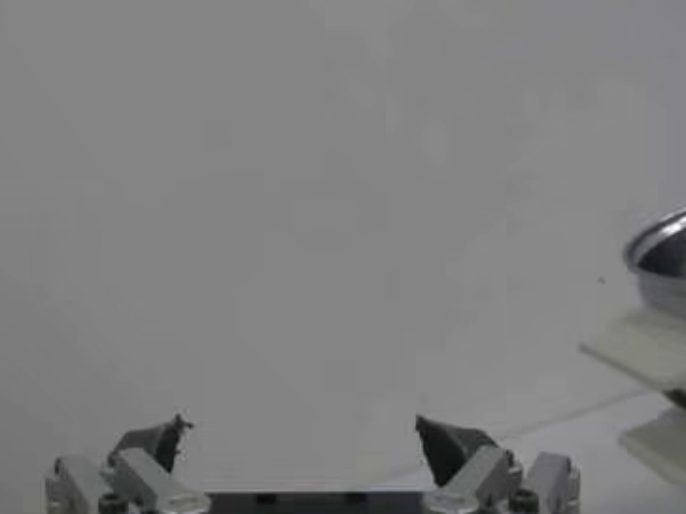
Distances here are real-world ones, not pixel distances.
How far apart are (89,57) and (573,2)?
1.575ft

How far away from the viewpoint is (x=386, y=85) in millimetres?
639

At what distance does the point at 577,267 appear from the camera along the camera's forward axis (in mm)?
687

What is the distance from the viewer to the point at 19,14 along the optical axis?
1.926 feet

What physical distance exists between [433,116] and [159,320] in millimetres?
352

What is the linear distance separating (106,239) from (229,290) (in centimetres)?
13.8

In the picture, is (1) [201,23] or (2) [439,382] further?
(2) [439,382]

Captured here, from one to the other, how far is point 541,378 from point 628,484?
0.165 m

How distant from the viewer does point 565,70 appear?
0.659m

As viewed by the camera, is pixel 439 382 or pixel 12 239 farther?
pixel 439 382

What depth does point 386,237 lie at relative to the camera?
65.8cm

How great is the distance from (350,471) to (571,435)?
0.762 feet

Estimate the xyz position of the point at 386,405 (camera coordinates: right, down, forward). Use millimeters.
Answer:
(45, 162, 681)

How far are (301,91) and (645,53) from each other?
34.5cm

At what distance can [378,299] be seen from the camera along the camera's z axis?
66.6 cm

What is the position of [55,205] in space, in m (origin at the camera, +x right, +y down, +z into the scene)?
(-0.297, -0.054, 0.613)

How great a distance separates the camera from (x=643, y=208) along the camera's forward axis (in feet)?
2.253

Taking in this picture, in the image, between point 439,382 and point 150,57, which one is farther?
point 439,382

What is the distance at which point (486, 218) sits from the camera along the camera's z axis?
26.34 inches

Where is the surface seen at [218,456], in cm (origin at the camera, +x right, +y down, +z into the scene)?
(-13.9, 22.1, 66.8)

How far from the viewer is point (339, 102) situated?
635 mm
